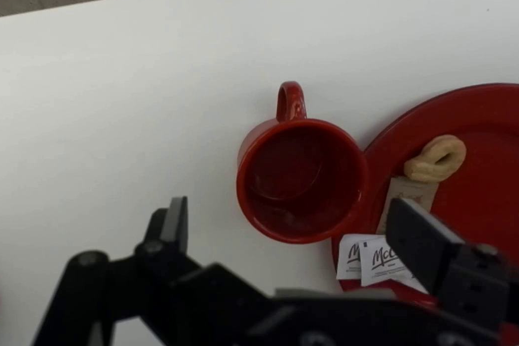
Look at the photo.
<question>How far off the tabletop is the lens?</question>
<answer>325 millimetres</answer>
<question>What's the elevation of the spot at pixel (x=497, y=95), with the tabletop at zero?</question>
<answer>16 millimetres</answer>
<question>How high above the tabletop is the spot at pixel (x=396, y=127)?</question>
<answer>17 millimetres</answer>
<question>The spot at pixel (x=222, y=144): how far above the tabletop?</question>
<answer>0 millimetres</answer>
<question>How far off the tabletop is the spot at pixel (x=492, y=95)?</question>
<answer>16 millimetres</answer>
